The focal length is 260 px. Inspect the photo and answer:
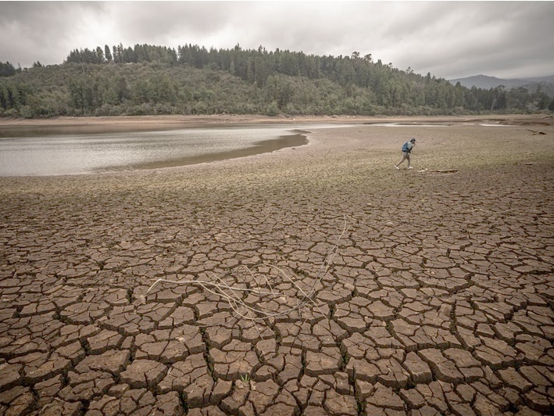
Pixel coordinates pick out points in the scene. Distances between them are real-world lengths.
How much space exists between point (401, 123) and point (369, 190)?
63.4 m

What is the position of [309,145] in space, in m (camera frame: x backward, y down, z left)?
(-25.26, -5.91, -3.03)

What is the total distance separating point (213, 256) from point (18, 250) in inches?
166

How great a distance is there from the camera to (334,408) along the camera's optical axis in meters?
2.45

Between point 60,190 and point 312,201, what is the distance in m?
10.4

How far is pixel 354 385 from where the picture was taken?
2660mm

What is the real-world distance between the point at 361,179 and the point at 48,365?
1087 cm

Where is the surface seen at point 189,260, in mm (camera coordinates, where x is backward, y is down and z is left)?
(-5067, 1016, 1689)

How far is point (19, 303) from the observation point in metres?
3.85

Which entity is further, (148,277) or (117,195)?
(117,195)

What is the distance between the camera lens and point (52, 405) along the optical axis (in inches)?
95.9

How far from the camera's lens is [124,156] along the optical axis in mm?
21457

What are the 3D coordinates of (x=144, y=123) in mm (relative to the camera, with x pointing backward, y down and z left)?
(-67477, -21627, 34035)

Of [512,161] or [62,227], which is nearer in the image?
[62,227]

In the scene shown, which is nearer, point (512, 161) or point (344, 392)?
point (344, 392)

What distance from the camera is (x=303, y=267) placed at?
15.7 ft

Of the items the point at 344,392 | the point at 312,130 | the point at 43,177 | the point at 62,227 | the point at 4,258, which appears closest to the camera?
the point at 344,392

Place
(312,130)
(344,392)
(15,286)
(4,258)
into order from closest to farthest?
1. (344,392)
2. (15,286)
3. (4,258)
4. (312,130)

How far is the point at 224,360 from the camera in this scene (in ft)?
9.65

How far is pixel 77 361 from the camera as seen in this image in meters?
2.91

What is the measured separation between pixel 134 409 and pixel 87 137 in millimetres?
45427

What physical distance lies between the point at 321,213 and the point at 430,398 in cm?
516

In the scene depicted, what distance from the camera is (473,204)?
783 cm
